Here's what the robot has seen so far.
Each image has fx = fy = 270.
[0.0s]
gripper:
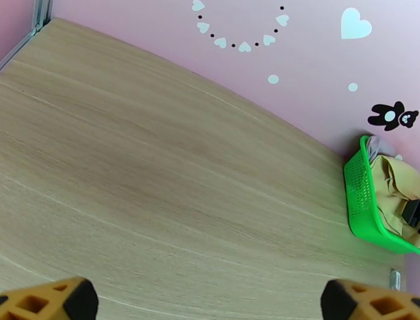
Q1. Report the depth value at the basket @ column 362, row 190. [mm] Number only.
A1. 502

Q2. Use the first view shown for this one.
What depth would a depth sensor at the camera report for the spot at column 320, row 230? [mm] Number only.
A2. 476

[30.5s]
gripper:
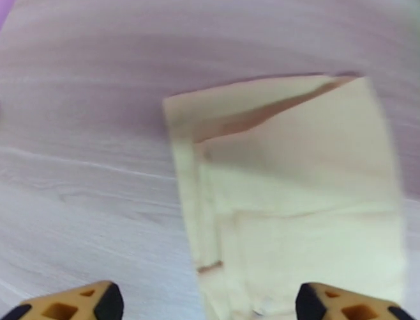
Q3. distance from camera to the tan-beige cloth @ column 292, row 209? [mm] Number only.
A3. 237

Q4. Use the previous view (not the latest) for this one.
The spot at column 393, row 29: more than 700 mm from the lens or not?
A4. no

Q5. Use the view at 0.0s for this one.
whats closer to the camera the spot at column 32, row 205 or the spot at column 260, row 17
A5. spot at column 32, row 205

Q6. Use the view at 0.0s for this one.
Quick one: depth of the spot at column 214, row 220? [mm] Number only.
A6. 378

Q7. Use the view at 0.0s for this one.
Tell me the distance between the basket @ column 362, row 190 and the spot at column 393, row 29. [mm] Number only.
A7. 341

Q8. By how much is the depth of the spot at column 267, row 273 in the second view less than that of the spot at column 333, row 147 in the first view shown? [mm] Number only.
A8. 402

